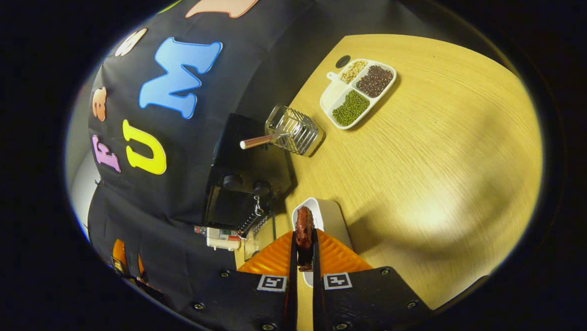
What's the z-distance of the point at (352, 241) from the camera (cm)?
Its depth is about 18.5cm.

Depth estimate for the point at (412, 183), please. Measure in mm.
140mm from the camera.

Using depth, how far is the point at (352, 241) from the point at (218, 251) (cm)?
About 111.8cm apart.

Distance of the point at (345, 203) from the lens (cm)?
I'd estimate 22.2cm.

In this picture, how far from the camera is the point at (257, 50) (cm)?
The camera is 37.9cm from the point at (257, 50).

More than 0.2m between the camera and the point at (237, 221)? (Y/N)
Y

